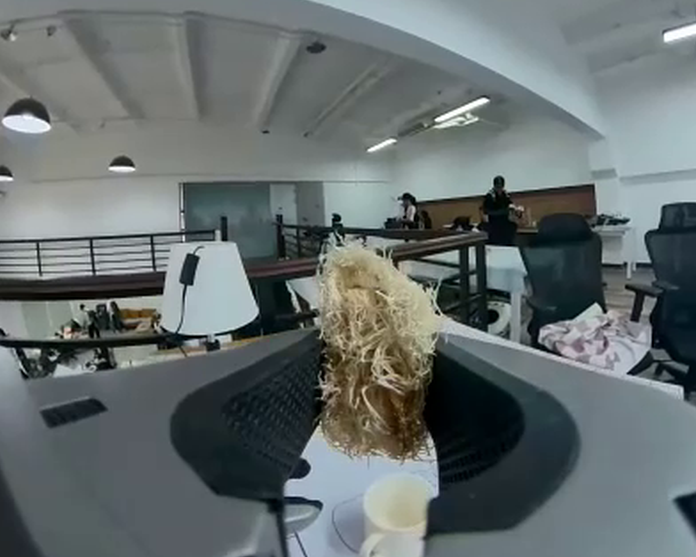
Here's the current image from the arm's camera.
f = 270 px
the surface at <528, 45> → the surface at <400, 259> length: 2.35 m.
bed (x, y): Not in frame.
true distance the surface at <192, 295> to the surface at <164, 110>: 6.30 m.
